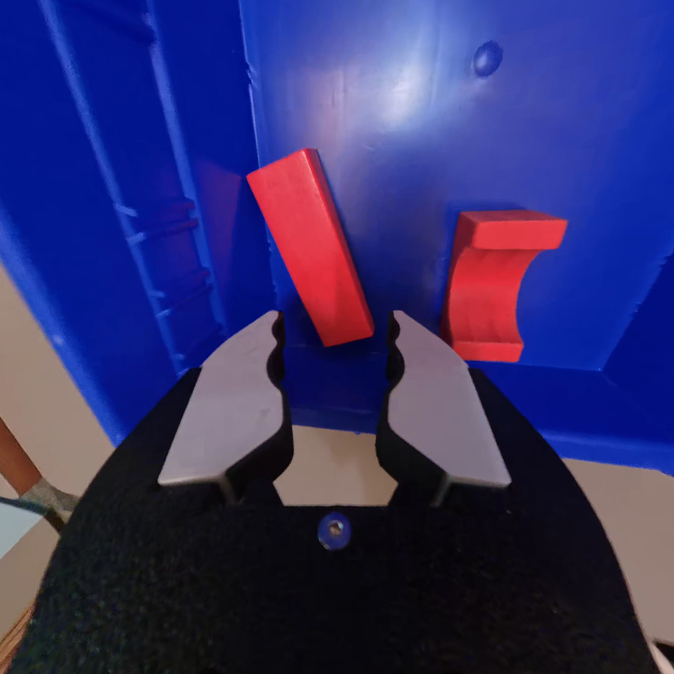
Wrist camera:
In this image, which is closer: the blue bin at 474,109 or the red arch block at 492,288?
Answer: Going with the blue bin.
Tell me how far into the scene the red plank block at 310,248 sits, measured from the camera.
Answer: It's about 0.131 m away.
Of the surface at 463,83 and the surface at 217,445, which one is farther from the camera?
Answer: It's the surface at 463,83.
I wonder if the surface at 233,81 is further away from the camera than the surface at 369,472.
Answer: no
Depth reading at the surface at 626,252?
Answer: I'd estimate 0.126 m.
